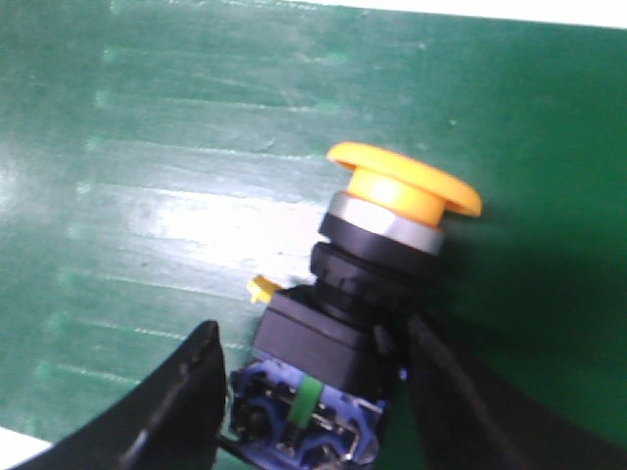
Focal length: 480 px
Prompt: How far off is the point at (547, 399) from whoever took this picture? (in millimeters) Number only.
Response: 125

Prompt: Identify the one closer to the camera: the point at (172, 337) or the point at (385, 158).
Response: point at (385, 158)

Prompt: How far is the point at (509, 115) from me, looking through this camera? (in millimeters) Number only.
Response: 132

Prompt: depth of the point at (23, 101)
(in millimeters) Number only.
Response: 161

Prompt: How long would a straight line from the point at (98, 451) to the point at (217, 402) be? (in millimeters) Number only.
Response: 40

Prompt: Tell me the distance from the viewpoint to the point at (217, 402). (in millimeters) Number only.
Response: 104

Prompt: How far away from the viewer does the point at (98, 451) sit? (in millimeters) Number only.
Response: 66

